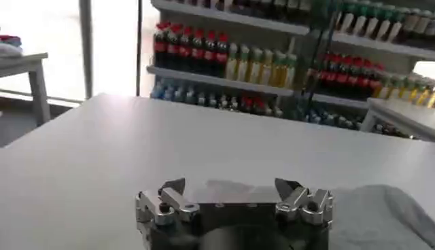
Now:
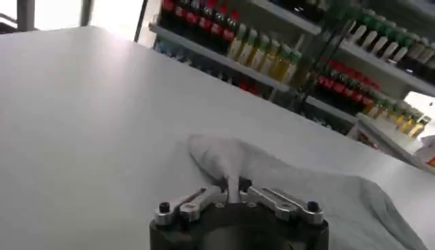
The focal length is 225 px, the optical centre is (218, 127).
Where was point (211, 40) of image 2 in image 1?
[207, 66]
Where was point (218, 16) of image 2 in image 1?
[208, 43]
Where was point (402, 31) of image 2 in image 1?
[390, 8]
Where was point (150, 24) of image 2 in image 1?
[148, 67]
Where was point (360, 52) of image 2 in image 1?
[353, 39]
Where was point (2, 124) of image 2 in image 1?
[53, 224]
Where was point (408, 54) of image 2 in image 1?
[403, 28]
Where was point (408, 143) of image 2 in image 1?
[428, 116]
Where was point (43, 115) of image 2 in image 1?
[81, 203]
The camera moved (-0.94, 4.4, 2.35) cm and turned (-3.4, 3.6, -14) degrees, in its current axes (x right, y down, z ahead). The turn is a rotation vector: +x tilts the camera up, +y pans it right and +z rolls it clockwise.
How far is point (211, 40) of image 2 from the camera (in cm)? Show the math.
Match in image 1: (207, 66)
Lens distortion: small
With the camera's turn undone = (207, 66) rotated by (3.4, -3.6, 14) degrees = (210, 49)
Disparity in y = 49 - 40 = 9 px, too small to triangulate
Depth ≈ 129.4 cm
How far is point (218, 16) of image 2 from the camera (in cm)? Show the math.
Match in image 1: (208, 43)
Lens distortion: small
With the camera's turn undone = (208, 43) rotated by (3.4, -3.6, 14) degrees = (216, 26)
Disparity in y = 26 - 16 = 10 px
Pixels from centre = 26 - 127 = -101 px
Depth = (focal length · move down - pixels from centre · move ahead) / disparity = (225 · 4.4 - (-101) · 2.35) / 10 = (990 - (-237.35)) / 10 = 1227.35 / 10 = 122.7 cm
